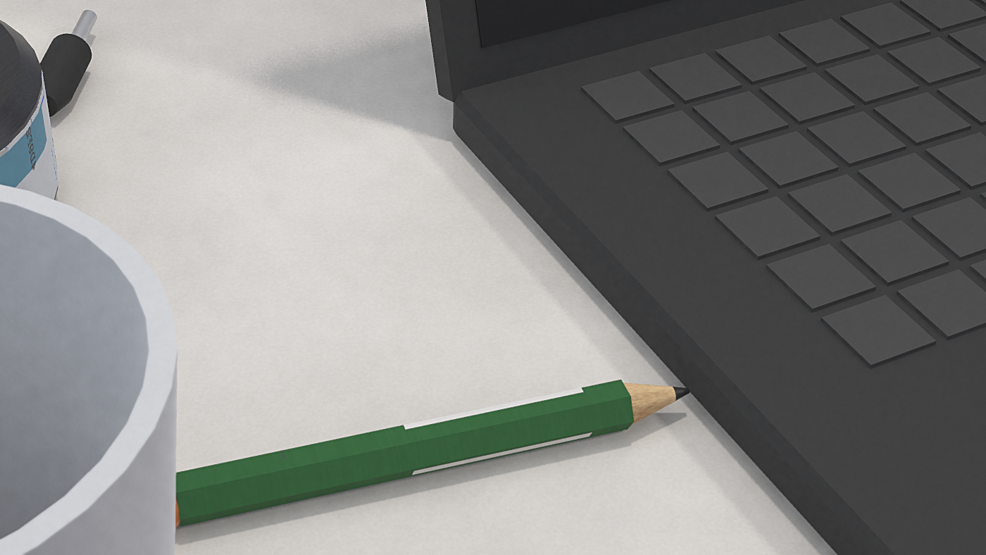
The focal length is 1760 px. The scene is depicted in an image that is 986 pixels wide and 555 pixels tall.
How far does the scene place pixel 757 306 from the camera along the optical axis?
0.353 m

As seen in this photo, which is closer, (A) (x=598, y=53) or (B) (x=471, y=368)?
(B) (x=471, y=368)

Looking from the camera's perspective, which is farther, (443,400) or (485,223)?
(485,223)

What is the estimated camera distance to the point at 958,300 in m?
0.355

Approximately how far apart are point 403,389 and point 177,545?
58 millimetres

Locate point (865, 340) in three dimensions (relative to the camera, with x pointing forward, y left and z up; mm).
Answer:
(344, -73, -12)

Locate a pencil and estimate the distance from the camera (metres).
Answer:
[413, 449], 0.324 metres

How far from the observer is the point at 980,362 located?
0.342 meters

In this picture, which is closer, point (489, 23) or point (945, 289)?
point (945, 289)

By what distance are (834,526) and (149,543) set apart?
160 millimetres

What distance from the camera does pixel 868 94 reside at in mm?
415

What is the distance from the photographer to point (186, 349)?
357 millimetres

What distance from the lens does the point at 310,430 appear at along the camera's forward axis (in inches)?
13.36

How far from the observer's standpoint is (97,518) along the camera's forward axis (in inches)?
6.78

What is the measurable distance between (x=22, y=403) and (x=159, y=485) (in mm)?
46

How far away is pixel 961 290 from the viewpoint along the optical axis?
0.357 metres

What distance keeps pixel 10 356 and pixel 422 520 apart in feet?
0.382

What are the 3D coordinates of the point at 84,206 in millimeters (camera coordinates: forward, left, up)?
(394, 92, 16)
